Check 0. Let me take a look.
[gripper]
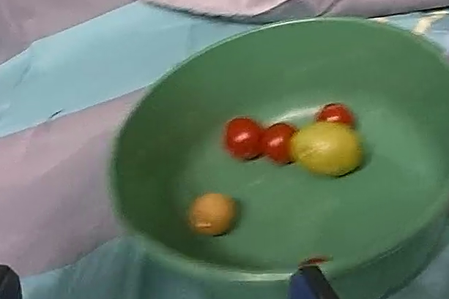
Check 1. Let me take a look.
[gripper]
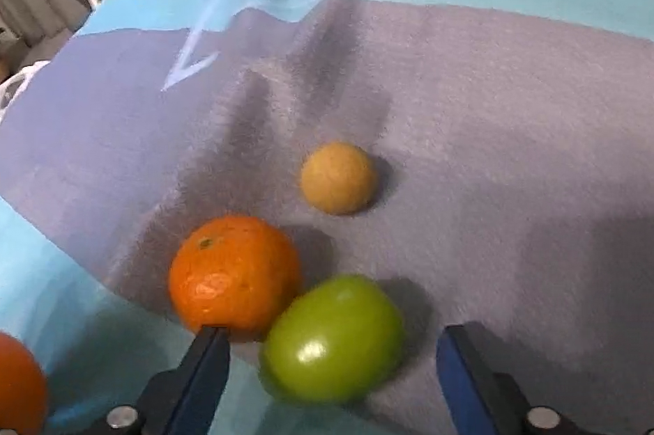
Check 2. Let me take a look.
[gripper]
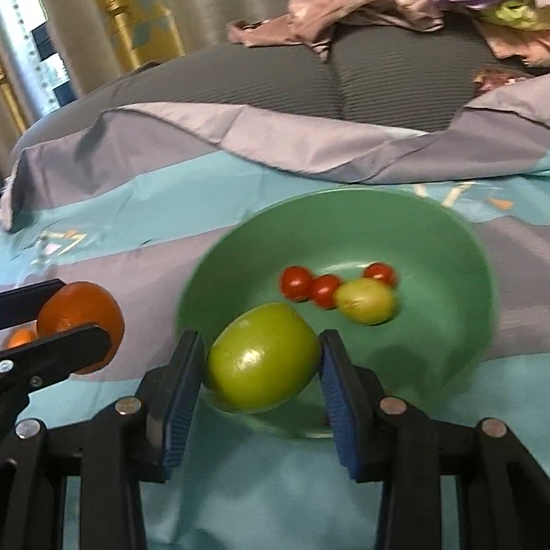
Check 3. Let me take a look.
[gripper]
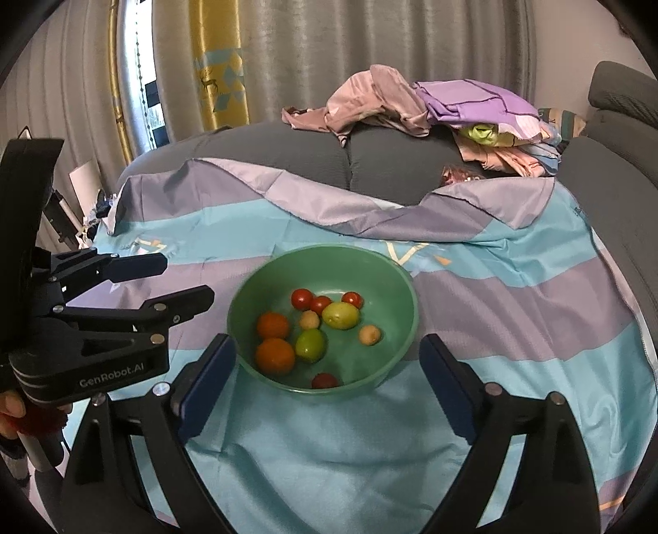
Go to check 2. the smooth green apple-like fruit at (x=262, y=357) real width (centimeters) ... 3.8
